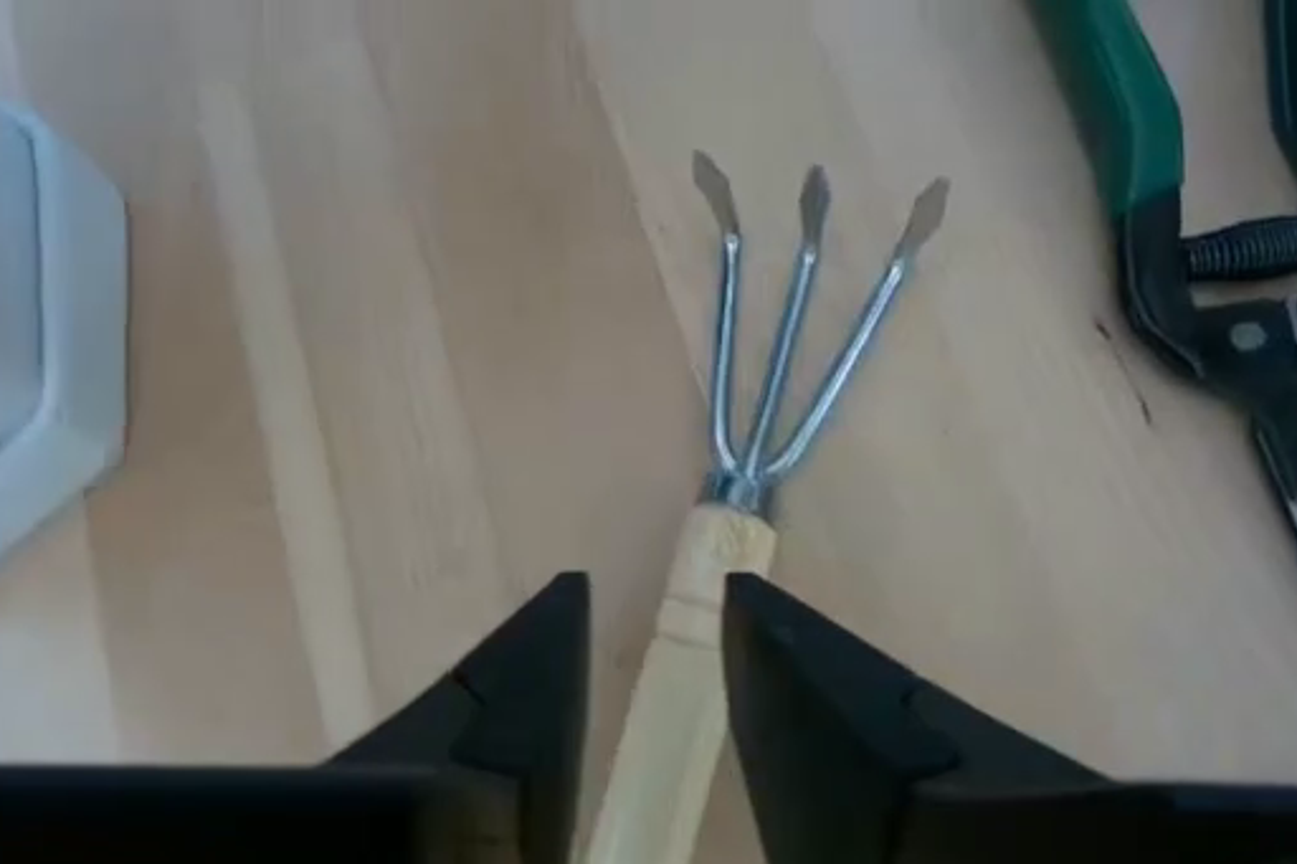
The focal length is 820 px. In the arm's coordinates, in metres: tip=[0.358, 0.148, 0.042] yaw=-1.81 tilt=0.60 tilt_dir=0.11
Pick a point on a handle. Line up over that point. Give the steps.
Handle: pixel (672, 723)
Spot straight below the gripper: (682, 614)
Error right in the picture ≈ -0.003 m
Error up in the picture ≈ -0.019 m
Picture right, in the arm's axes = (cos(yaw), sin(yaw)) = (cos(-1.81), sin(-1.81)) = (-0.237, -0.972)
Picture up, in the arm's axes = (-sin(yaw), cos(yaw)) = (0.972, -0.237)
Move = error right × picture right + error up × picture up = -0.003 × (-0.237, -0.972) + (-0.019) × (0.972, -0.237) = (-0.018, 0.007) m
New position = tip + move = (0.358, 0.148) + (-0.018, 0.007) = (0.340, 0.155) m
Length of the move = √((-0.018)² + 0.007²) = 0.019 m
Already lined up (within 0.02 m)? 0.019 < 0.02, so yes
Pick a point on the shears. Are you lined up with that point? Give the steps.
Shears: pixel (1229, 305)
Spot straight below the gripper: (682, 614)
Error right in the picture ≈ 0.095 m
Error up in the picture ≈ 0.051 m
Picture right, in the arm's axes = (cos(yaw), sin(yaw)) = (cos(-1.81), sin(-1.81)) = (-0.237, -0.972)
Picture up, in the arm's axes = (-sin(yaw), cos(yaw)) = (0.972, -0.237)
Move = error right × picture right + error up × picture up = 0.095 × (-0.237, -0.972) + 0.051 × (0.972, -0.237) = (0.027, -0.104) m
New position = tip + move = (0.358, 0.148) + (0.027, -0.104) = (0.385, 0.044) m
Length of the move = √(0.027² + (-0.104)²) = 0.107 m
Lined up (within 0.02 m)? 0.107 ≥ 0.02, so no
